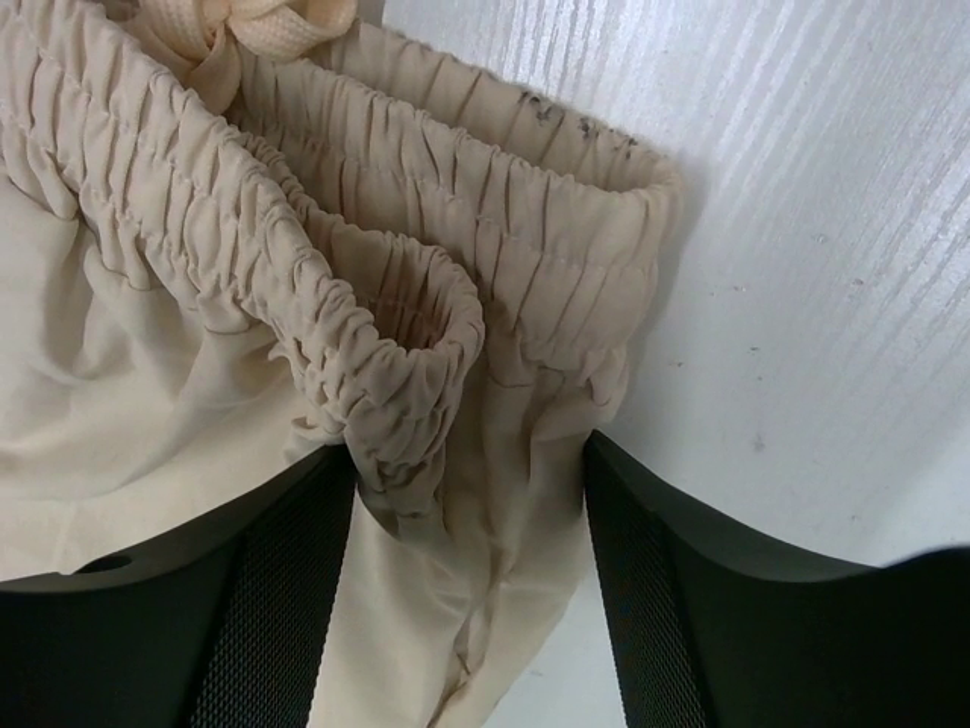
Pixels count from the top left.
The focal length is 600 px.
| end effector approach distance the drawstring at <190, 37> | 0.05 m |
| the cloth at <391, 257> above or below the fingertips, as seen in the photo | Above |
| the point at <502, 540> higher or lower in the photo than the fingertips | Lower |
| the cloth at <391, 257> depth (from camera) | 0.12 m |
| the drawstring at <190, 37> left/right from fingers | Left 0.06 m |
